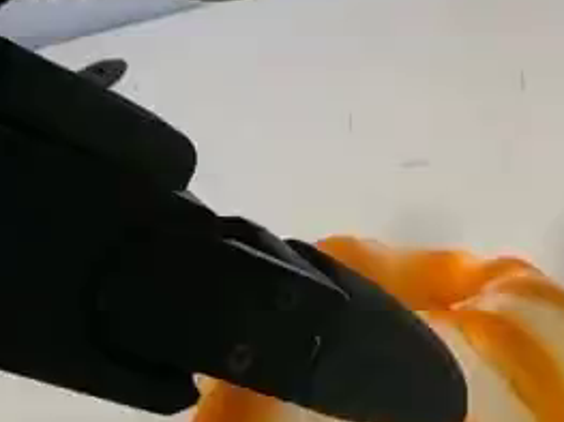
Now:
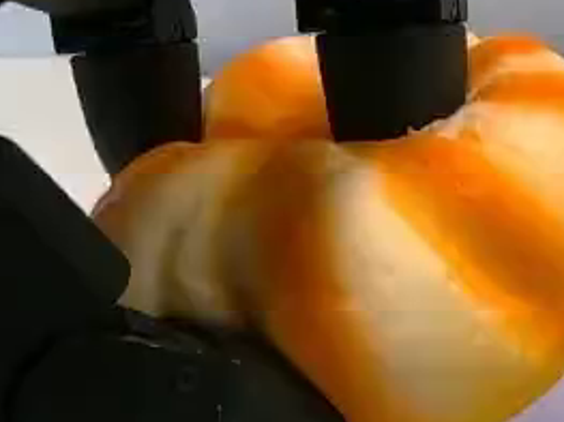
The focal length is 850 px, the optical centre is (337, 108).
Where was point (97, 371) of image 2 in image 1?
on the gripper
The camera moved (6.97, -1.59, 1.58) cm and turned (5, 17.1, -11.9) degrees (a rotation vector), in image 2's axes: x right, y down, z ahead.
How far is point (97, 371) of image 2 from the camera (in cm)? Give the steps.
Same point in image 1: it moves with the camera, so can't triangulate
Depth by eye ≈ 9.0 cm
